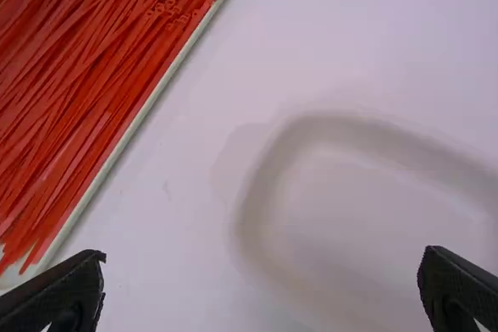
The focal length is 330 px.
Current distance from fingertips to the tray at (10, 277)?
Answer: Close to 27.0 cm.
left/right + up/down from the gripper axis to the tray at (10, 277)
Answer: Go 20.1 cm left and 13.6 cm down.
